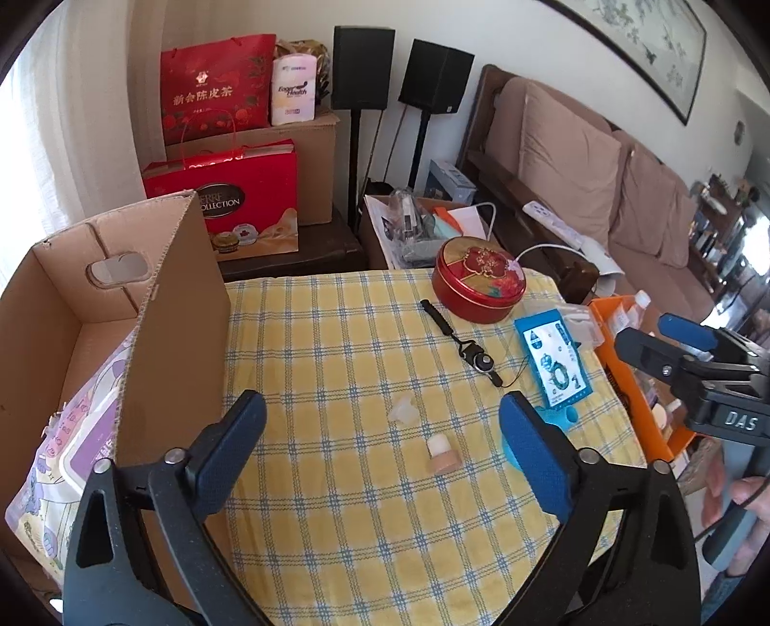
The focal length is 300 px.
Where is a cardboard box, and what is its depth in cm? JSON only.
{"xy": [314, 137], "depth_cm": 54.8}
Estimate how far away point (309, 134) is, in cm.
53.6
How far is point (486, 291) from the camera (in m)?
0.31
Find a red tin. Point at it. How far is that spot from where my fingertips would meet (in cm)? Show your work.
Where the fingertips would meet: at (381, 387), depth ≈ 13.1 cm
Red tin: at (480, 281), depth ≈ 31.5 cm
Ahead = object depth - fingertip depth = 31.5 - 13.1 = 18.4 cm
Right of the fingertips ≈ 10.8 cm
Down from the fingertips ≈ -6.6 cm
Distance = sqrt(ahead^2 + right^2 + down^2) = sqrt(18.4^2 + 10.8^2 + (-6.6)^2) = 22.3 cm
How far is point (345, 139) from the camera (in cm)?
83.7
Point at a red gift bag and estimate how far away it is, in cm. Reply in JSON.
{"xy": [210, 87], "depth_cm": 37.1}
